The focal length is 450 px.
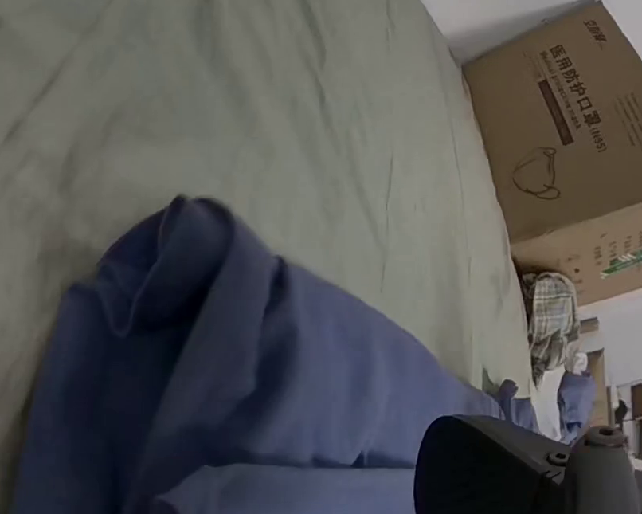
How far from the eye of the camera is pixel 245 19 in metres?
0.25

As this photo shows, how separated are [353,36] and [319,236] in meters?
0.27

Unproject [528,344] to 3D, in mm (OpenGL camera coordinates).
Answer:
(482, -202, -984)

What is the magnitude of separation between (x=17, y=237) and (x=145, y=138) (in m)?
0.07

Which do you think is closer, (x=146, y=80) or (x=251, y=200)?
(x=146, y=80)

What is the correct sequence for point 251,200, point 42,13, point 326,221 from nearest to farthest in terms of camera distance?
1. point 42,13
2. point 251,200
3. point 326,221

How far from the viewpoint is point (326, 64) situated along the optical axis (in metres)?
0.34

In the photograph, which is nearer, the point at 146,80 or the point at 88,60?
the point at 88,60

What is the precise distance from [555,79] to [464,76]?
0.28 m

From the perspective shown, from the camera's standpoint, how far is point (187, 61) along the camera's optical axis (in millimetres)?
192

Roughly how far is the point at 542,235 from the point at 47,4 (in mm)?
1031

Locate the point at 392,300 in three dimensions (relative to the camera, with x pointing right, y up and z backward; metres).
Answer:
(0.051, -0.031, -0.323)

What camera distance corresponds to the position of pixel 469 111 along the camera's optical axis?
1040 mm

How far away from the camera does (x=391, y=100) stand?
46.1 centimetres

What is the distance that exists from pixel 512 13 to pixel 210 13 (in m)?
1.20

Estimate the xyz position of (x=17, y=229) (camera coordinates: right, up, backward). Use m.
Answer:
(-0.085, 0.006, -0.107)

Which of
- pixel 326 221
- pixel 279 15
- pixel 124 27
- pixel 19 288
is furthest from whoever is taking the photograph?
pixel 279 15

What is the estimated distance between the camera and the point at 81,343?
0.11 m

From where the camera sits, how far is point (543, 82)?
42.59 inches

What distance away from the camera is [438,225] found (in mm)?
477

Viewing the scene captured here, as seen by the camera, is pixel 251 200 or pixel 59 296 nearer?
pixel 59 296

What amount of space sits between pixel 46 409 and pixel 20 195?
0.208ft

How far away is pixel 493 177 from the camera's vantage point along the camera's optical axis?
108.4cm
